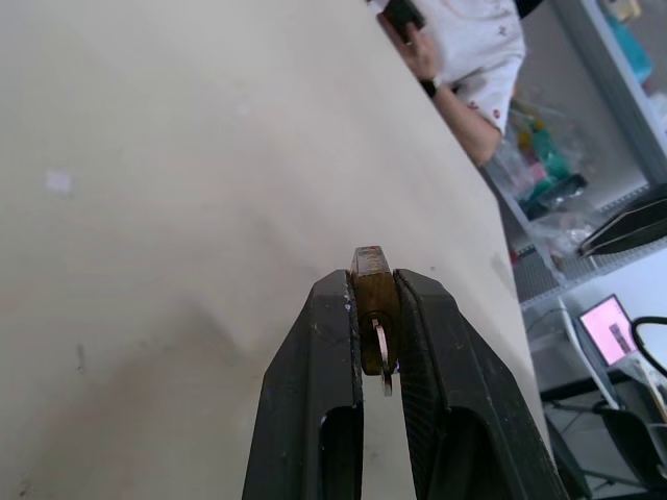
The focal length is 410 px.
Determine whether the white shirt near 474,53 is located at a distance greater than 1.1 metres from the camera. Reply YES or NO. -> NO
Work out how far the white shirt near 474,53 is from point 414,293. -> around 0.912 metres
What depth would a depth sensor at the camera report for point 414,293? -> around 0.084 metres
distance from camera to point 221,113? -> around 0.163 metres
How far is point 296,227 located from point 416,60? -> around 0.685 metres
